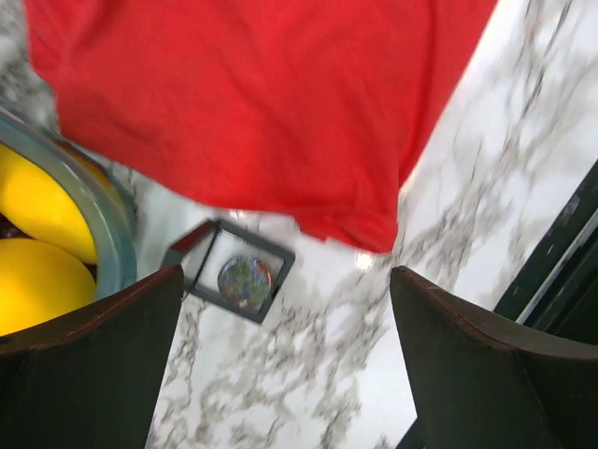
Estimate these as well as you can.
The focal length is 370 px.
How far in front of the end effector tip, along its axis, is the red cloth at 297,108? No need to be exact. About 6 in along the axis.
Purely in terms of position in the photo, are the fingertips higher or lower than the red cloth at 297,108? In the photo, the fingertips appear lower than the red cloth at 297,108.
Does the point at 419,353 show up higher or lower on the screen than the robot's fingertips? The point at 419,353 is lower in the picture.
